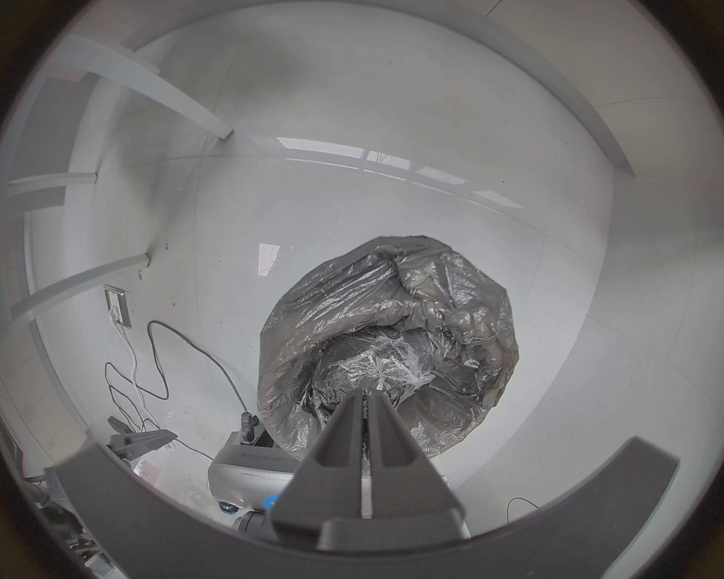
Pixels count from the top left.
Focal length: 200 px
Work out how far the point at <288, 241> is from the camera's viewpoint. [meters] From the viewpoint of this photo, the point at <288, 241> is 0.324 m away.
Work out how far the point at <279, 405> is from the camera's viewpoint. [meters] From the viewpoint of this photo, the point at <279, 405> is 0.123 m away.
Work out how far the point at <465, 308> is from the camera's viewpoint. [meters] From the viewpoint of this photo, the point at <465, 308> is 0.105 m away.
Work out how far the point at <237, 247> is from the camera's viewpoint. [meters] From the viewpoint of this photo, the point at <237, 247> is 0.316 m away.
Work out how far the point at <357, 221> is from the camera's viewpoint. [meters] From the viewpoint of this photo, the point at <357, 221> is 0.326 m away.
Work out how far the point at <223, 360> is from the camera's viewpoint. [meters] From the viewpoint of this photo, the point at <223, 360> is 0.378 m away.
